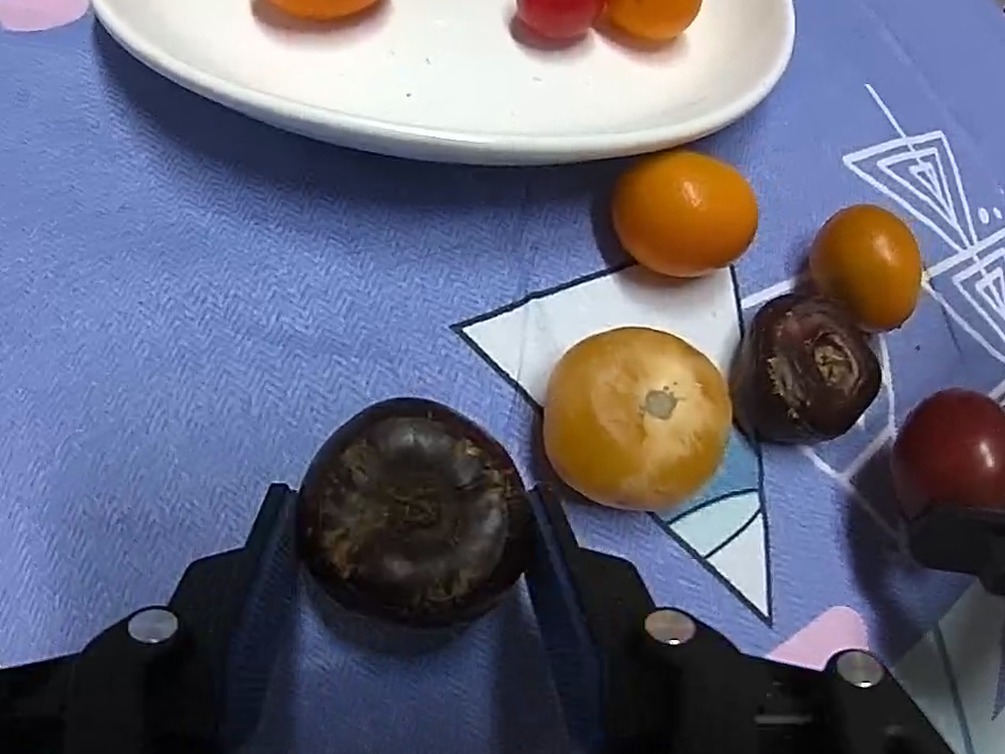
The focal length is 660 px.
**How do I get the white plate located at (440,89) to the location of the pale yellow fruit located at (637,416)? Answer in camera directions: left/right, up/down, forward/back.**
right: 36 millimetres / down: 89 millimetres / back: 58 millimetres

**Starting from the white plate located at (440,89), which way in the image do you go to reach the dark brown fruit located at (415,505): up or down?**
down

**Is the dark brown fruit located at (415,505) too wide to fit between gripper fingers opened all the way to 85 millimetres?**
no

**To reach the dark brown fruit located at (415,505), which way would the pale yellow fruit located at (637,416) need to slide across the image, right or left?**
left

**In camera depth, does carrying the dark brown fruit located at (415,505) to the white plate located at (440,89) take it farther from the lens or closer to the lens?**
farther

